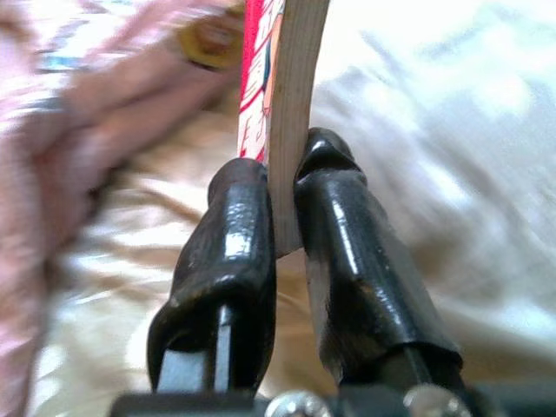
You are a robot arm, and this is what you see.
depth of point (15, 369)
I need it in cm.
23.2

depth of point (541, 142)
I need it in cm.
19.9

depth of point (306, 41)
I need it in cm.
6.9

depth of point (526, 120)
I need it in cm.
20.8

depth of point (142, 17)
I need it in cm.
31.6

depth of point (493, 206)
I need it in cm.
19.1

